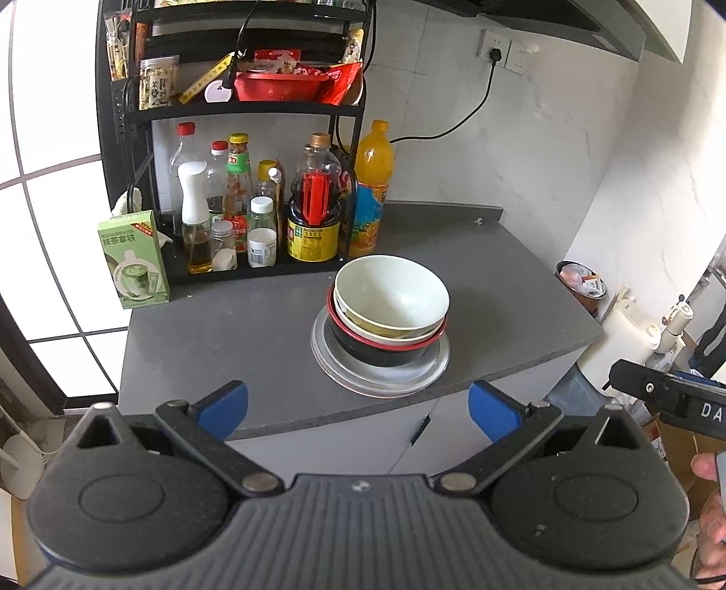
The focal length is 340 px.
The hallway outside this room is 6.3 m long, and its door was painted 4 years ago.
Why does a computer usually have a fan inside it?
The fan moves air over hot parts such as the processor to keep them from overheating.
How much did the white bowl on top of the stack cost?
I can't tell the bowl's price from a photo.
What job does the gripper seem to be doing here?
Probably stacking or tidying dishes
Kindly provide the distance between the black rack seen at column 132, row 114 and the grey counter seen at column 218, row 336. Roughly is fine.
The grey counter seen at column 218, row 336 lies at a distance from the black rack seen at column 132, row 114 of about 38 centimeters.
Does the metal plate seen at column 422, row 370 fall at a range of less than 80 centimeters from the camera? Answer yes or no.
yes
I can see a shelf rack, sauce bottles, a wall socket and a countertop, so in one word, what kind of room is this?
Kitchen
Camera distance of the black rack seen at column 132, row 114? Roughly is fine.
The black rack seen at column 132, row 114 lies at roughly 37 centimeters from the camera.
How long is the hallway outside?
The hallway outside is 6.3 m long.
